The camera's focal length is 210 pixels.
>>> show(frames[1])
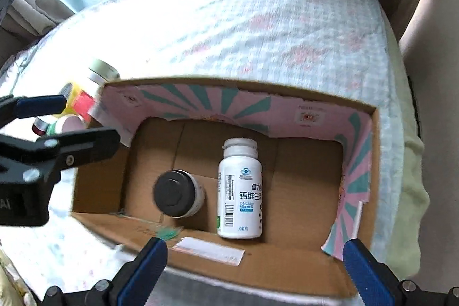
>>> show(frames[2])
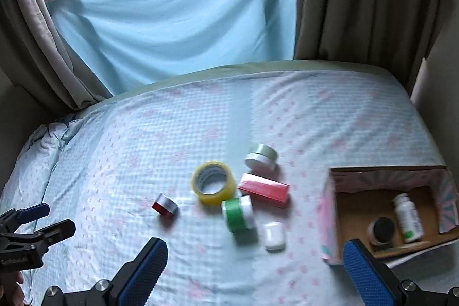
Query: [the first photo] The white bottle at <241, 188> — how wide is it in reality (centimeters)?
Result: 5.1 centimetres
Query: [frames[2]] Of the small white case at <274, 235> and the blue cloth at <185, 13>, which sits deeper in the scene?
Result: the blue cloth
